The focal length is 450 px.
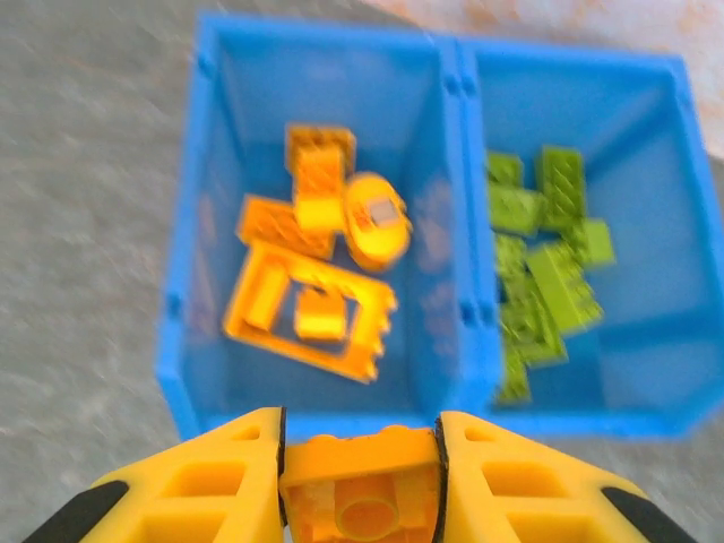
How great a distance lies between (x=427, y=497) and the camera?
0.206 ft

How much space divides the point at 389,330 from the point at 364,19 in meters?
0.287

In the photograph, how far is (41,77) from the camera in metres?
0.351

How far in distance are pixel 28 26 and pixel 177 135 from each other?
6.17 inches

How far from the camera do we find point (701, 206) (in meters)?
0.258

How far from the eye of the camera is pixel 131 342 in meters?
0.307

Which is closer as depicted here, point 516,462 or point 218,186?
point 516,462

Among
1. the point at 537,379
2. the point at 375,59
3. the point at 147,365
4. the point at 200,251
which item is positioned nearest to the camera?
the point at 200,251

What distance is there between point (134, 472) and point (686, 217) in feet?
1.034

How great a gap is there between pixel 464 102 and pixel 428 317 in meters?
0.128

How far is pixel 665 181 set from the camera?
0.284 metres

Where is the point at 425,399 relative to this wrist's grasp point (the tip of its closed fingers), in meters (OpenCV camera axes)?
(0.041, 0.042, 0.175)

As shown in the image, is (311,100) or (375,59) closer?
(375,59)

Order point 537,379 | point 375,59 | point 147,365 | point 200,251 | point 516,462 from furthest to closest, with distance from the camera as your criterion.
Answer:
point 537,379 → point 147,365 → point 375,59 → point 200,251 → point 516,462

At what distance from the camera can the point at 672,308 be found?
0.273m

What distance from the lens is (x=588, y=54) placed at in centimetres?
27.7

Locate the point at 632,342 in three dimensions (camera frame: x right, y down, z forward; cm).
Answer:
(19.1, 4.8, 30.5)

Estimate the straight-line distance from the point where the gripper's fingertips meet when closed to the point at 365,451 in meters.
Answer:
0.019

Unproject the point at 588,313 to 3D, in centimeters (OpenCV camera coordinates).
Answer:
(16.7, 3.0, 31.7)

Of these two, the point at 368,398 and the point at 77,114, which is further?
the point at 77,114

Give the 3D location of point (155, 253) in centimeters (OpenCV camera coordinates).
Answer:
(-14.7, -1.4, 32.5)

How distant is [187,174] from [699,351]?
302 mm

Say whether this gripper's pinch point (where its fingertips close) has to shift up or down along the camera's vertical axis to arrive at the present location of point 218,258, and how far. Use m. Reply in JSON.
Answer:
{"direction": "up", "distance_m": 0.044}

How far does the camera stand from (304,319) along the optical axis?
290 mm

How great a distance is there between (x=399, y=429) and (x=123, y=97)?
1.236 ft

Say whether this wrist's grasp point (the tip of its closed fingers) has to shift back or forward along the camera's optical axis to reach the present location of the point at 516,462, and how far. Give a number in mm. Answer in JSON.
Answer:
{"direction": "back", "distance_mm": 24}

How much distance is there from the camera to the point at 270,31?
0.254 metres
